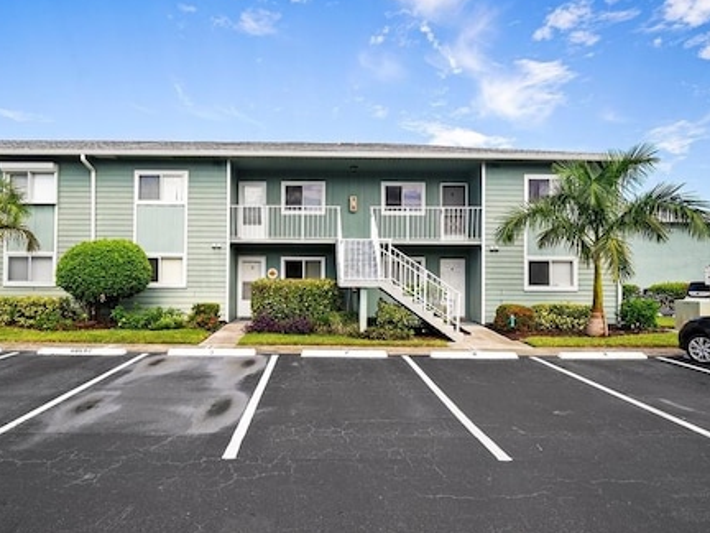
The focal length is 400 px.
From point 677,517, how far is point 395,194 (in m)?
13.4

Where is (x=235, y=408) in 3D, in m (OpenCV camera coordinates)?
(-1.73, 2.03, 5.56)

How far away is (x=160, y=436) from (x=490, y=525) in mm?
3618

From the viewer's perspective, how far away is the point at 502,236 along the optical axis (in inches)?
508

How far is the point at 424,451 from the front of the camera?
447 centimetres

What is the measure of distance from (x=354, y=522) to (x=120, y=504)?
1.96 meters

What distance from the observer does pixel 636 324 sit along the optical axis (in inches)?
524

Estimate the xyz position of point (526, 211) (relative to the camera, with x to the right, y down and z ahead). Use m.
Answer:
(4.95, -1.61, 12.41)

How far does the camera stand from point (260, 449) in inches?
169

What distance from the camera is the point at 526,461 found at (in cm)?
434

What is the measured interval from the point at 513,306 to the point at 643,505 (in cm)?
1014

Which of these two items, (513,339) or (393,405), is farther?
(513,339)

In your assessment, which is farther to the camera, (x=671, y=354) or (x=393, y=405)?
(x=671, y=354)

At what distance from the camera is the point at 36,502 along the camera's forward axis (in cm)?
312

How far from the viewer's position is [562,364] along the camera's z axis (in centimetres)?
906

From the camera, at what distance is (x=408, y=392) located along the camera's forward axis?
6662 mm

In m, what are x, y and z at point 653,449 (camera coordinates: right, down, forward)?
(3.29, 2.06, 4.80)

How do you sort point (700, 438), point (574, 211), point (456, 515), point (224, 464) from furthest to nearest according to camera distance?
point (574, 211) > point (700, 438) > point (224, 464) > point (456, 515)

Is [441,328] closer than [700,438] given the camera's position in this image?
No

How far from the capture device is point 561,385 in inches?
288

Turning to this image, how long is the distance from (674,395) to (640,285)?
858 inches

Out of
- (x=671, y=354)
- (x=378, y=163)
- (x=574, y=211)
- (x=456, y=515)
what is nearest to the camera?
(x=456, y=515)

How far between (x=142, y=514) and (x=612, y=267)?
1236cm
